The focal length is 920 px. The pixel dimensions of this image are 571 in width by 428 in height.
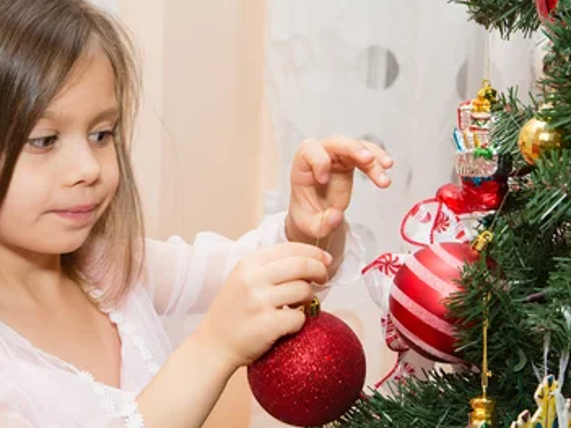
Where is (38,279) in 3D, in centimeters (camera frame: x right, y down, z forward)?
(-28, 7, 104)

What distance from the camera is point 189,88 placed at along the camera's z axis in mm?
1763

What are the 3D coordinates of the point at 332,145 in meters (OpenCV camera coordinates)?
(0.05, -0.07, 0.92)

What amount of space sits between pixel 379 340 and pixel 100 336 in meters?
0.75

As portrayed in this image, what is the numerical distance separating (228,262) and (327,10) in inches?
24.6

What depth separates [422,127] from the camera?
1599 millimetres

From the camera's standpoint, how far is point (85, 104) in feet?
3.02

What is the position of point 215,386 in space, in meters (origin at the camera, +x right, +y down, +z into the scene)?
(-0.06, 0.14, 0.77)

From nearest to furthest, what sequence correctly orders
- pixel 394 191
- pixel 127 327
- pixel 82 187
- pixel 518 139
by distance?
pixel 518 139 → pixel 82 187 → pixel 127 327 → pixel 394 191

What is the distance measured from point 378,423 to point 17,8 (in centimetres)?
54

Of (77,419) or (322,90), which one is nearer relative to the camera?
(77,419)

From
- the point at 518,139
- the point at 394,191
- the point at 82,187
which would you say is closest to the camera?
the point at 518,139

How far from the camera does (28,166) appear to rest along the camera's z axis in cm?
90

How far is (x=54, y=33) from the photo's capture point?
928 millimetres

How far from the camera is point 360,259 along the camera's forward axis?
1087 millimetres

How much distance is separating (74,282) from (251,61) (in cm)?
93

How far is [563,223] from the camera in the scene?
69 centimetres

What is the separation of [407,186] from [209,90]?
0.44m

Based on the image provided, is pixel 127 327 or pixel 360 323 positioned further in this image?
pixel 360 323

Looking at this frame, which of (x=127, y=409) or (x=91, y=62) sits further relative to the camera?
(x=91, y=62)

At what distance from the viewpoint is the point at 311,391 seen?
69 cm

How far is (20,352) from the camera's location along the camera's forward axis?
943 millimetres
